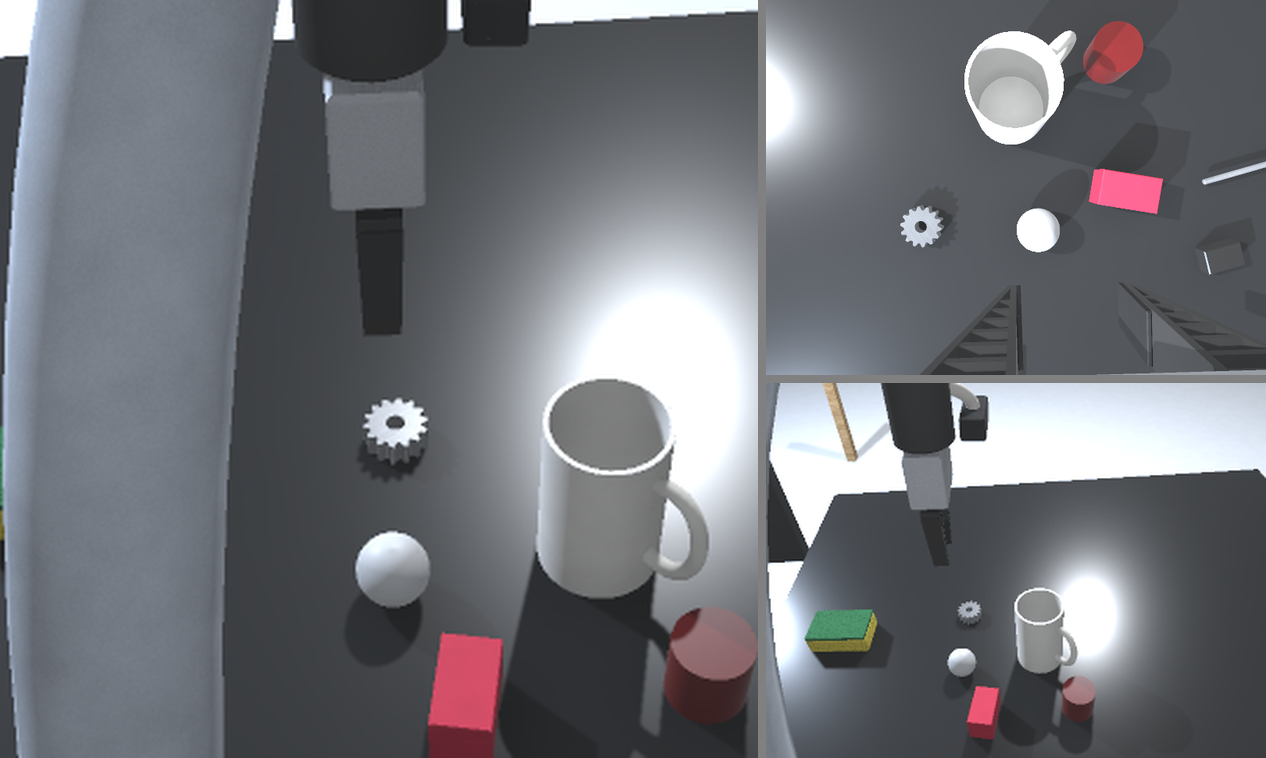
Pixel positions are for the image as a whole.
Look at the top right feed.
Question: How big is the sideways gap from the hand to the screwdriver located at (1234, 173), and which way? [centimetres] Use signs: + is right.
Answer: +20.1

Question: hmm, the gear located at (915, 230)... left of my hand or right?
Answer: left

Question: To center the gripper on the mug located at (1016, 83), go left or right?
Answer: left

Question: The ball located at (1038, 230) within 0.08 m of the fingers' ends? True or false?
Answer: false

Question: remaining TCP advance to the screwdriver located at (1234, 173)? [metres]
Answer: 0.226

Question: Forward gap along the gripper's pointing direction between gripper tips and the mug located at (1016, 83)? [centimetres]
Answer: 22.8

